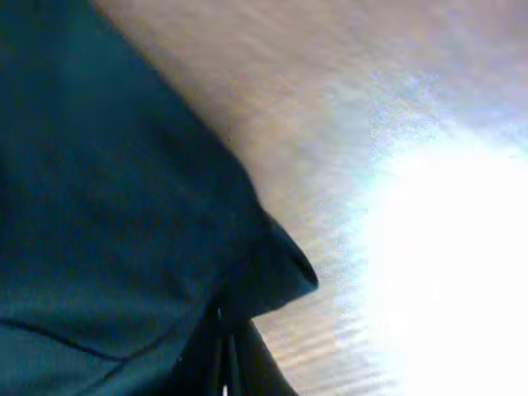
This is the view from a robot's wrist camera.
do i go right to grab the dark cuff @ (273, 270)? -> yes
